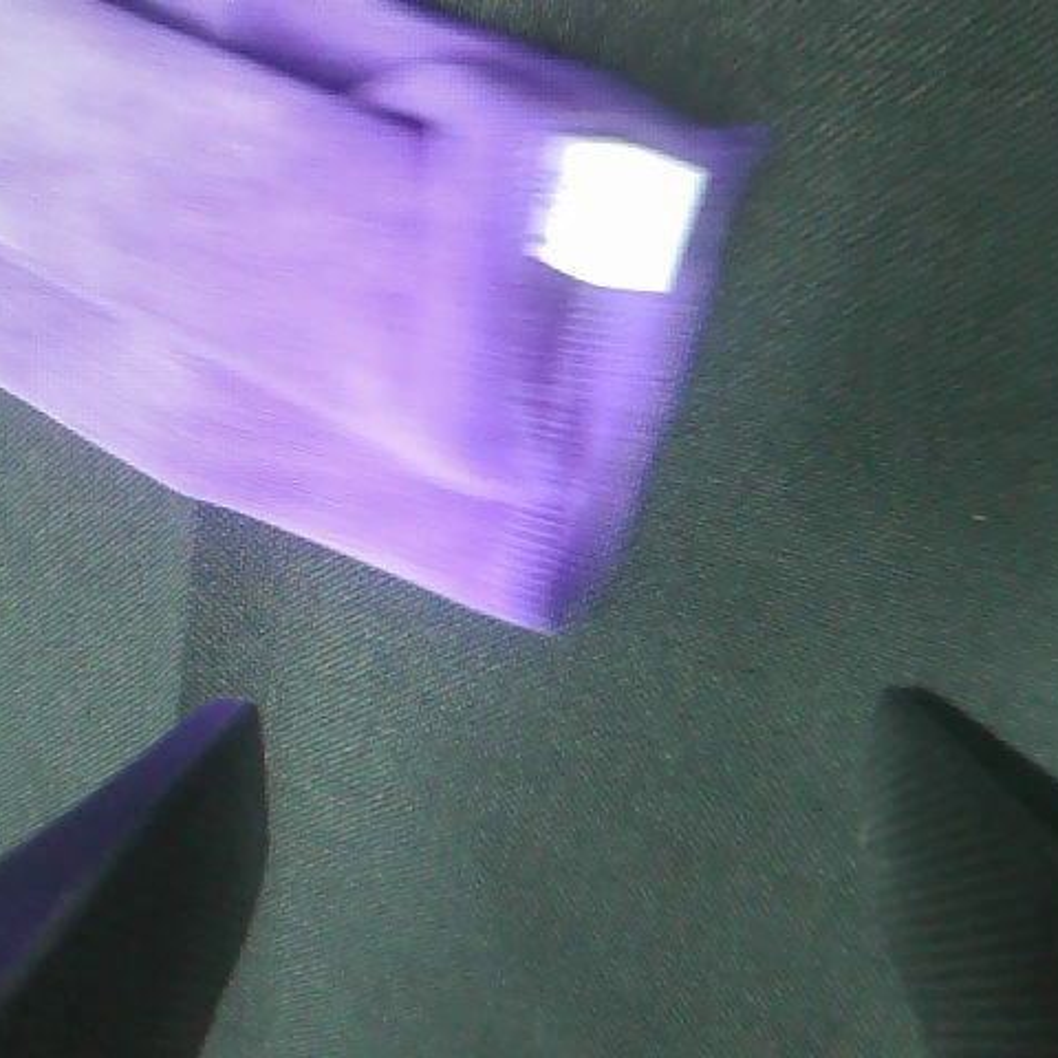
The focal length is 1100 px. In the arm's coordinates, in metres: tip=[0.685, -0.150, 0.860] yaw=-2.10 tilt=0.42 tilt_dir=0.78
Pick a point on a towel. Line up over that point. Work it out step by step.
Towel: pixel (296, 289)
Going straight down, the gripper lands at: (769, 517)
Gap right in the image ≈ -0.099 m
Gap up in the image ≈ 0.042 m
Image right, in the arm's axes = (cos(yaw), sin(yaw)) = (cos(-2.10), sin(-2.10)) = (-0.505, -0.863)
Image up, in the arm's axes = (-sin(yaw), cos(yaw)) = (0.863, -0.505)
Move = gap right × image right + gap up × image up = -0.099 × (-0.505, -0.863) + 0.042 × (0.863, -0.505) = (0.086, 0.064) m
Goal = tip + move = (0.685, -0.150) + (0.086, 0.064) = (0.771, -0.086) m
Distance to move = √(0.086² + 0.064²) = 0.107 m
Already lined up (within 0.02 m)? 0.107 ≥ 0.02, so no
